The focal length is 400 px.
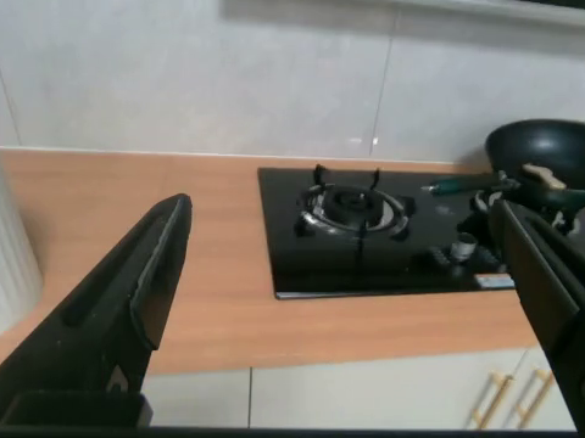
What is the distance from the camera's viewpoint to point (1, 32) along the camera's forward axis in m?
0.78

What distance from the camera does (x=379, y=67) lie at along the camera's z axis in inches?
35.69

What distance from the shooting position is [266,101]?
92.0cm

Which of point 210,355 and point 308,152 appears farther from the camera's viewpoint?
point 308,152

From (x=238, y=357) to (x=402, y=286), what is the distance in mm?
277

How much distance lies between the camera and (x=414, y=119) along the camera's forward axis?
39.10 inches

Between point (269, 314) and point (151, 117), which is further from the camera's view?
point (151, 117)

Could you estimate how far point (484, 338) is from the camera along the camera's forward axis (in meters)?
0.54

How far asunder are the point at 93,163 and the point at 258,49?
16.93 inches

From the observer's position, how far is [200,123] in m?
0.93

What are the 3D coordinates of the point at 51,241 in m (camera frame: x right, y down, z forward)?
(-0.367, 0.034, 0.622)

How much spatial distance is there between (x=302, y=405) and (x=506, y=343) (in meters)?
0.30

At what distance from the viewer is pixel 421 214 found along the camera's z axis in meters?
0.79

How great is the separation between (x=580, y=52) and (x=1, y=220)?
1166mm

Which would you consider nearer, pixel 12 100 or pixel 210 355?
pixel 210 355

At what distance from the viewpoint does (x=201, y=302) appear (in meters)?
0.54

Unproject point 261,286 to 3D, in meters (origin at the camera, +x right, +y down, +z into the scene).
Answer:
(-0.045, 0.098, 0.580)
